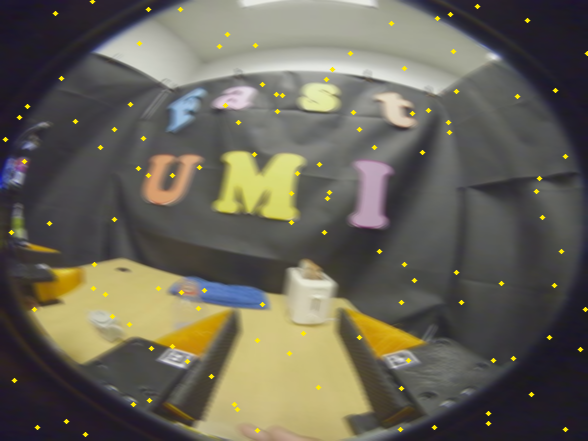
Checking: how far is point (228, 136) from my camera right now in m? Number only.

0.872

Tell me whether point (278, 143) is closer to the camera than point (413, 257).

nope

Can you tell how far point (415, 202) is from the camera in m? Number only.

0.685

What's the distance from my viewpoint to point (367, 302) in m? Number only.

0.715

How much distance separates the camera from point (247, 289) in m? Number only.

0.742

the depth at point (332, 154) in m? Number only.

0.800

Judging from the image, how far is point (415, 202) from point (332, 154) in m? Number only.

0.415

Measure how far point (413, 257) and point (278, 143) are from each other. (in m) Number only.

0.795

